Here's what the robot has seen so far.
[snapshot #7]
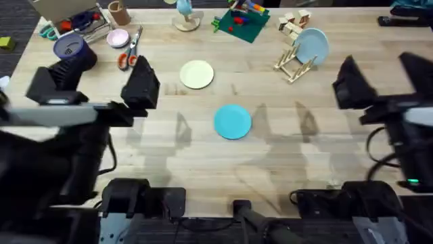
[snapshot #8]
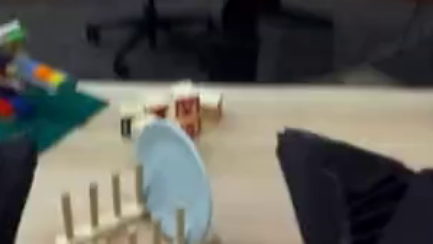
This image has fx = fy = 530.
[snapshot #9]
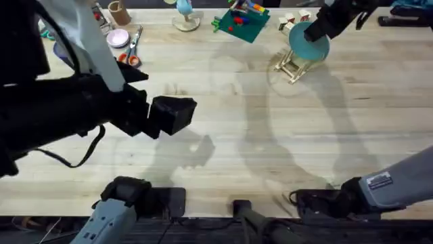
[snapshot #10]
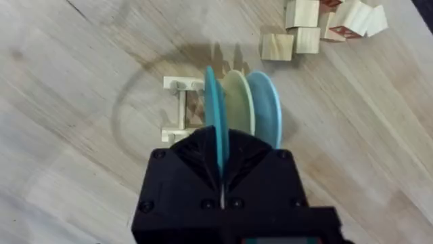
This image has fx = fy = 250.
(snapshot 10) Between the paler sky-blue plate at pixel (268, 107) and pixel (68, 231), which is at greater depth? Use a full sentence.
Of the paler sky-blue plate at pixel (268, 107) and pixel (68, 231), the one farther from the camera is pixel (68, 231).

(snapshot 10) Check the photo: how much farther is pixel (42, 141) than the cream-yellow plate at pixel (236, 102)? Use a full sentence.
Along the optical axis, pixel (42, 141) is offset behind the cream-yellow plate at pixel (236, 102) by 0.2 ft.

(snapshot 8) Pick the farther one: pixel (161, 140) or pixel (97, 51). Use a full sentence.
Of pixel (161, 140) and pixel (97, 51), the more remote from the camera is pixel (97, 51).

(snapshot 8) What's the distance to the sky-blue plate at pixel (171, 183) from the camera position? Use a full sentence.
The sky-blue plate at pixel (171, 183) sits 1.6 ft from the camera.

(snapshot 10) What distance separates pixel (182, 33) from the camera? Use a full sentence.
From where the picture was taken, pixel (182, 33) is about 1.0 ft away.

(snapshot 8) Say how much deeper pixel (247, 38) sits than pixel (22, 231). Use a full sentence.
Compared with pixel (22, 231), pixel (247, 38) is farther from the lens by 7.3 ft.

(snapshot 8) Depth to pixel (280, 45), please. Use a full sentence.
The distance between the lens and pixel (280, 45) is 9.2 ft.

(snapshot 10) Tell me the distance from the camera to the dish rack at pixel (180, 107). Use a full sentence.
The dish rack at pixel (180, 107) sits 1.0 ft from the camera.

